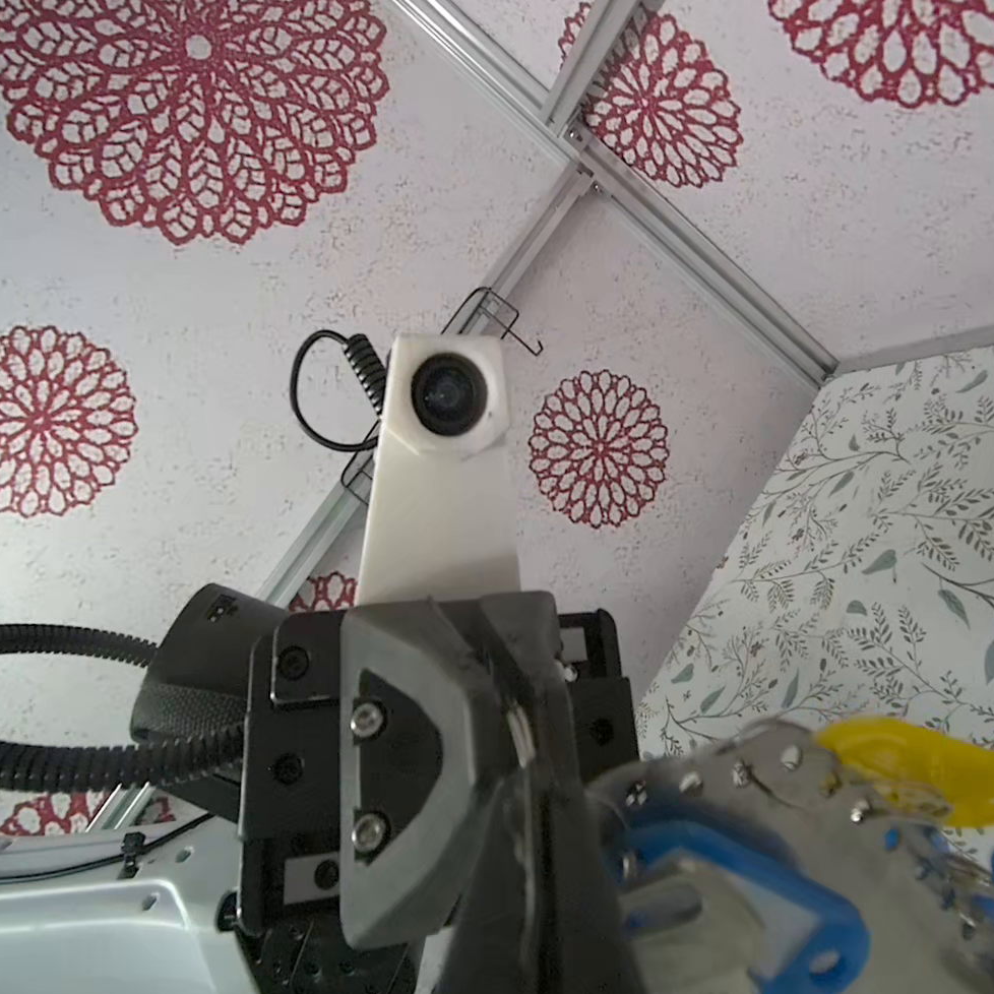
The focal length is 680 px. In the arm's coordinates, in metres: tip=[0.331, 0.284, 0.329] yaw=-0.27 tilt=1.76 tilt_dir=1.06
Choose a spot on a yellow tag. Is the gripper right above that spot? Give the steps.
Yellow tag: at (992, 788)
Where the gripper would land: (643, 901)
Offset right in the picture ~ 0.040 m
Offset up in the picture ~ 0.023 m
Picture right, in the arm's axes = (cos(yaw), sin(yaw)) = (cos(-0.27), sin(-0.27)) = (0.964, -0.267)
Picture up, in the arm's axes = (-sin(yaw), cos(yaw)) = (0.267, 0.964)
Move = offset right * picture right + offset up * picture up = 0.040 * (0.964, -0.267) + 0.023 * (0.267, 0.964) = (0.045, 0.011) m
New position = tip + move = (0.331, 0.284) + (0.045, 0.011) = (0.376, 0.295) m
Distance to move = sqrt(0.045**2 + 0.011**2) = 0.046 m
Lined up (within 0.02 m)? 0.046 >= 0.02, so no
